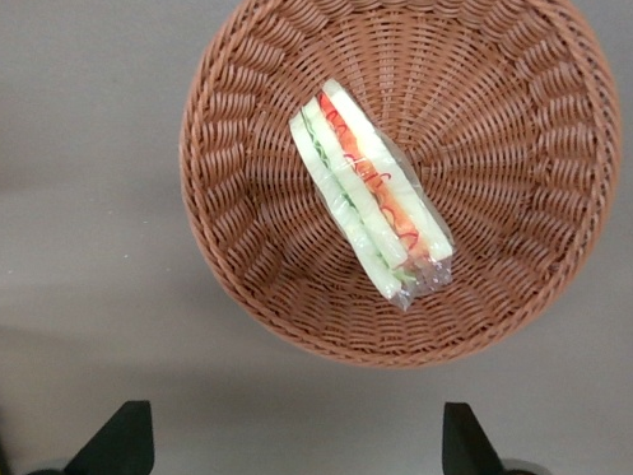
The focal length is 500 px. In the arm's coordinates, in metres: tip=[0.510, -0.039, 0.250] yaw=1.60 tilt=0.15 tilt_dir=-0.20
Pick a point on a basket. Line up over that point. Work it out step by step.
Basket: pixel (460, 50)
Where the gripper would land: (330, 227)
Error right in the image ≈ 0.091 m
Error up in the image ≈ 0.126 m
Image right, in the arm's axes = (cos(yaw), sin(yaw)) = (cos(1.60), sin(1.60)) = (-0.029, 1.000)
Image up, in the arm's axes = (-sin(yaw), cos(yaw)) = (-1.000, -0.029)
Move = error right · image right + error up · image up = 0.091 · (-0.029, 1.000) + 0.126 · (-1.000, -0.029) = (-0.129, 0.087) m
Target = tip + move = (0.510, -0.039) + (-0.129, 0.087) = (0.381, 0.048) m
Distance to move = √((-0.129)² + 0.087²) = 0.156 m
Lined up to begin with (within 0.02 m)? 0.156 ≥ 0.02, so no
